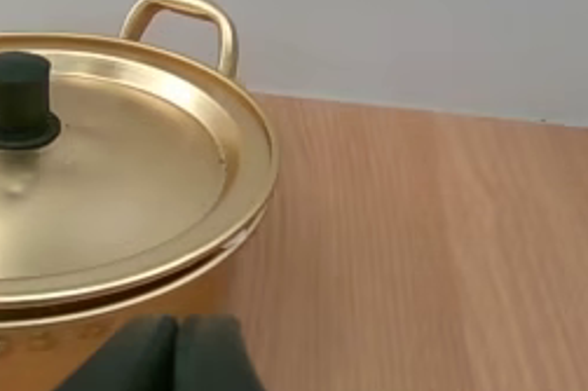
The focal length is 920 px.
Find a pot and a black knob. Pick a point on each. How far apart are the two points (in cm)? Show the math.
Pot: pixel (36, 209), depth ≈ 26.3 cm
Black knob: pixel (17, 101), depth ≈ 27.8 cm
Gap in the image plane ≈ 3.3 cm
Depth gap = 27.8 − 26.3 = 1.5 cm
Distance = √(gap in the image plane² + depth gap²) = √(3.3² + 1.5²) = 3.6 cm
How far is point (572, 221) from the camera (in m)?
0.42
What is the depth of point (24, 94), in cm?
27.9
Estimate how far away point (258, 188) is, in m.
0.29
